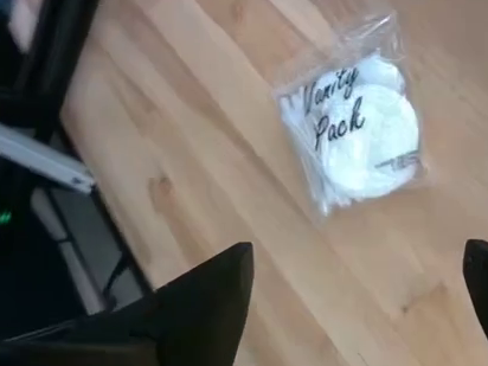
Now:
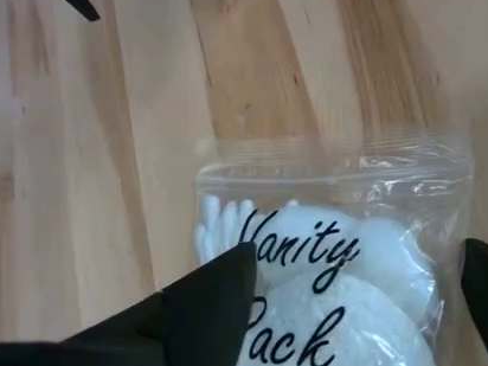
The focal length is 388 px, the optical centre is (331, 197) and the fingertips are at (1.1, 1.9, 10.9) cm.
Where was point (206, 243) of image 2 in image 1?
[290, 118]
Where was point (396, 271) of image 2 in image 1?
[377, 71]
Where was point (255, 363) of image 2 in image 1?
[332, 141]
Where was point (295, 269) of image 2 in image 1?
[331, 96]
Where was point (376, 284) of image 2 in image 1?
[370, 82]
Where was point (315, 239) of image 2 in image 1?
[338, 79]
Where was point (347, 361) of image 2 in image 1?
[371, 117]
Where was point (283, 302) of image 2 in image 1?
[334, 111]
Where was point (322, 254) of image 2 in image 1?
[343, 82]
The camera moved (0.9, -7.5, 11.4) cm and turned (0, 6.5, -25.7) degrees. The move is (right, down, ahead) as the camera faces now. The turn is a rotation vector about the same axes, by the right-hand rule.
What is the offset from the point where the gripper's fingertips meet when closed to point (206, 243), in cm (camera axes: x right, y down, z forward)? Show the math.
Same point in image 1: (290, 118)
Lens distortion: small
With the camera's turn undone = (290, 118) rotated by (0, -6.5, 25.7) degrees = (285, 97)
Shift in y = 97 - 243 = -146 px
Pixels from centre = 97 - 197 = -100 px
Depth = (focal length * move down - pixels from centre * move ahead) / shift = (388 * (-7.5) - (-100) * 11.4) / (-146) = (-2910 - (-1140)) / (-146) = -1770 / (-146) = 12.1 cm
Right of the camera = (x - centre x) * depth / focal length = (206 - 331) * 12.1 / 388 = -3.9 cm
Down from the camera = (y - centre y) * depth / focal length = (243 - 197) * 12.1 / 388 = 1.4 cm
Offset = (right, down, depth) - fingertips = (-3.9, 1.4, 12.1) - (1.1, 1.9, 10.9) = (-5.0, -0.5, 1.2) cm
Is that point where the fingertips would close? maybe
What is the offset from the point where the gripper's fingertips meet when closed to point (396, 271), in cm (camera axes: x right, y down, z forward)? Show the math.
Same point in image 1: (377, 71)
Lens distortion: small
With the camera's turn undone = (377, 71) rotated by (0, -6.5, 25.7) degrees = (383, 95)
Shift in y = 95 - 271 = -176 px
Pixels from centre = 95 - 197 = -102 px
Depth = (focal length * move down - pixels from centre * move ahead) / shift = (388 * (-7.5) - (-102) * 11.4) / (-176) = (-2910 - (-1162.8)) / (-176) = -1747.2 / (-176) = 9.9 cm
Right of the camera = (x - centre x) * depth / focal length = (396 - 331) * 9.9 / 388 = 1.7 cm
Down from the camera = (y - centre y) * depth / focal length = (271 - 197) * 9.9 / 388 = 1.9 cm
Offset = (right, down, depth) - fingertips = (1.7, 1.9, 9.9) - (1.1, 1.9, 10.9) = (0.6, 0.0, -1.0) cm
Is that point where the fingertips would close? yes
